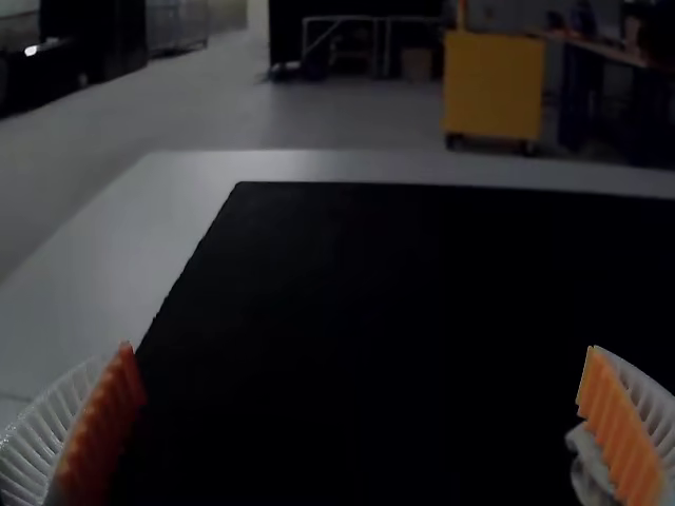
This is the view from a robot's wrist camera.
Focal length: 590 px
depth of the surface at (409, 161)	40.9 inches.
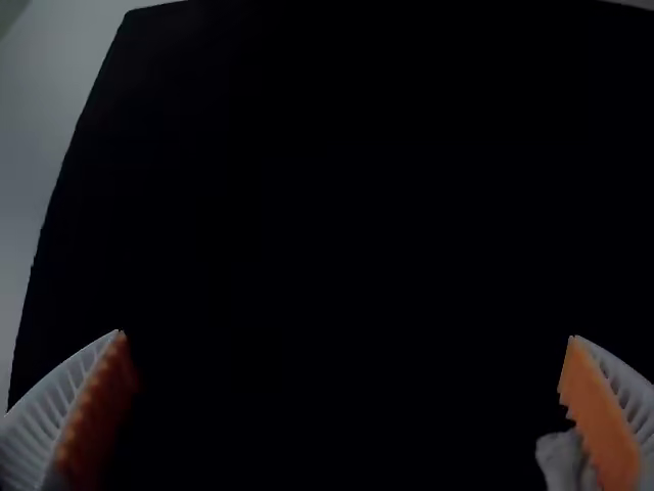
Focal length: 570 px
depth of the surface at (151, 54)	21.6 inches.
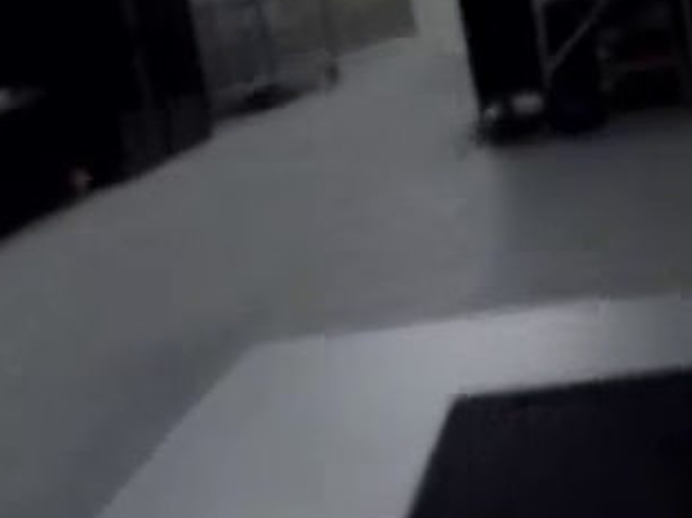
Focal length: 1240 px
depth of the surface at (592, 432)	32.3 inches.
